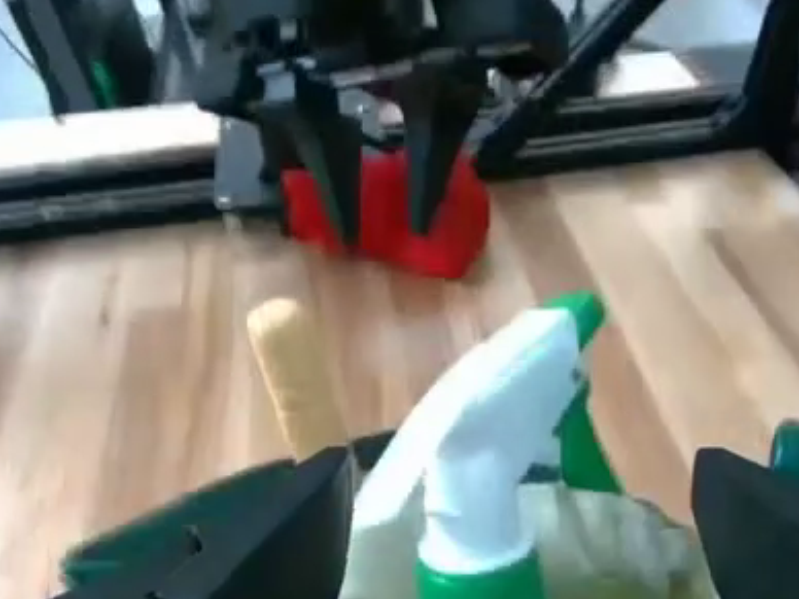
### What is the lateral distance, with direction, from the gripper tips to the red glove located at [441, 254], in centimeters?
left: 2.7 centimeters

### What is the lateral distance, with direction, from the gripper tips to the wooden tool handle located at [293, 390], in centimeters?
left: 5.1 centimeters

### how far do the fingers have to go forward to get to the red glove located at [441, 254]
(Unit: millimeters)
333 millimeters

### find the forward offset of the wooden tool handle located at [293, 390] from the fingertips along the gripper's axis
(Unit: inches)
2.0 inches

